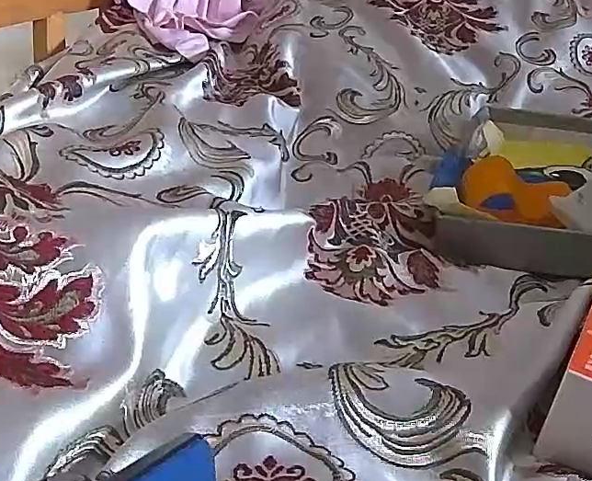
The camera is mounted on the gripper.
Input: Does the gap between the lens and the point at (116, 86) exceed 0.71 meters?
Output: No
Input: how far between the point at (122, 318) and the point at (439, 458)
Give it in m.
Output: Approx. 0.136 meters
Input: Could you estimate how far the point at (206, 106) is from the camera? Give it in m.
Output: Approx. 0.551 meters
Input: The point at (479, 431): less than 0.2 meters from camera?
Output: No
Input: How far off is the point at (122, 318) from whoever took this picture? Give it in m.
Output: Approx. 0.272 meters
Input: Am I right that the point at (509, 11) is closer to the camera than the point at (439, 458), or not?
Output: No
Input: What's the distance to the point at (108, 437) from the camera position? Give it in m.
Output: Approx. 0.243 meters
